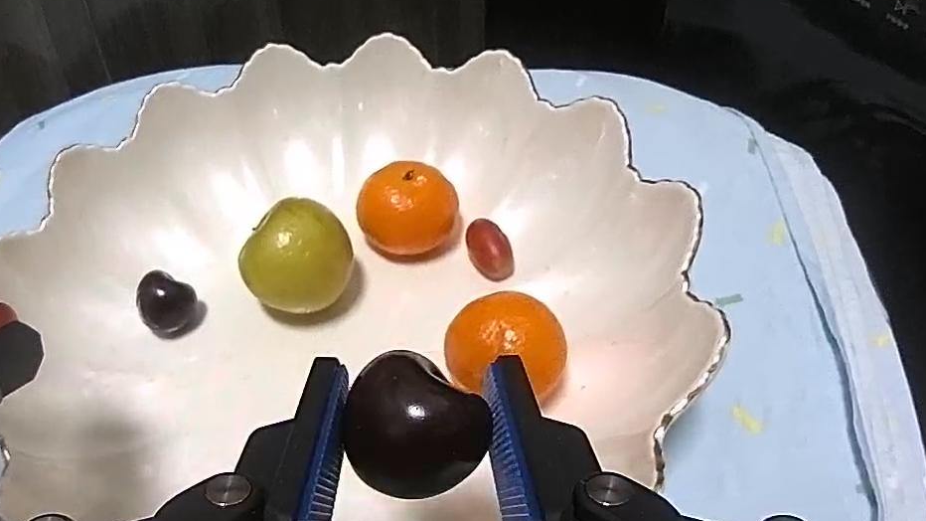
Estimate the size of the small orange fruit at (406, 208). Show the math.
Real size ~ 4.6 cm
Edge pixels: (356, 208), (458, 208)
Size in the image = 458 - 356 = 102 px
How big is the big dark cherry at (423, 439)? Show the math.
Real size ~ 2.7 cm
Edge pixels: (350, 387), (469, 473)
Size in the image = sqrt((469 - 350)**2 + (473 - 387)**2) = 147 px
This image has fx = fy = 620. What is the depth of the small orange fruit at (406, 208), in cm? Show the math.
Distance = focal length * real size / size in the image = 620 * 4.6 / 102 = 28.0 cm
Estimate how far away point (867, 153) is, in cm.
32.8
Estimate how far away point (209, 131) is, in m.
0.306
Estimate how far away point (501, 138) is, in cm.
29.0
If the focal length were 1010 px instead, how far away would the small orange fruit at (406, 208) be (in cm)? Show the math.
Distance = focal length * real size / size in the image = 1010 * 4.6 / 102 = 45.5 cm
